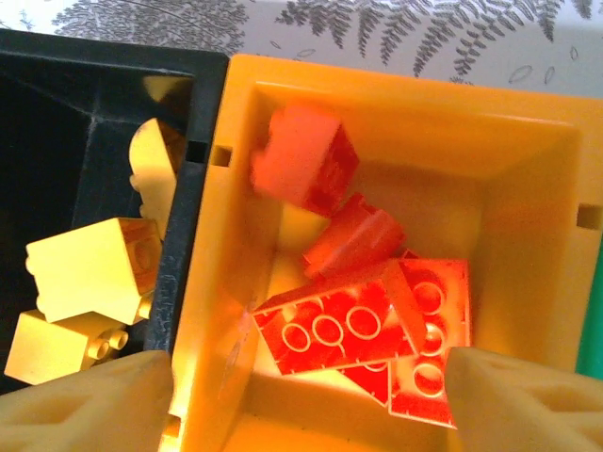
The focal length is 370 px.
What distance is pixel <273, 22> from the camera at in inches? 8
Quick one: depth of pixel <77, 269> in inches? 5
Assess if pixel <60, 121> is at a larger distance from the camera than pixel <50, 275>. yes
